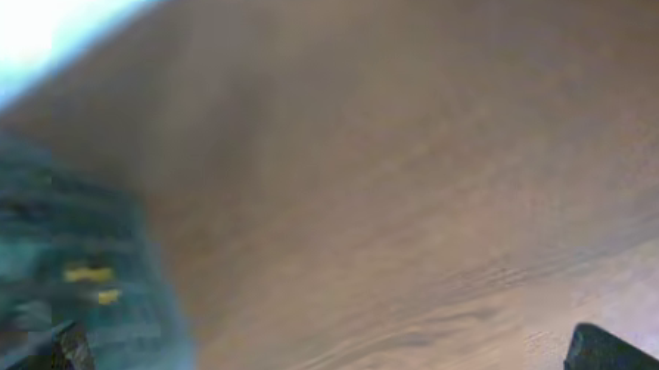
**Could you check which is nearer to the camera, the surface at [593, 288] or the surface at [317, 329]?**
The surface at [593, 288].

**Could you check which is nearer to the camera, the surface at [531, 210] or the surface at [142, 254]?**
The surface at [531, 210].

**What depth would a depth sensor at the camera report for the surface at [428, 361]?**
36.1 centimeters.

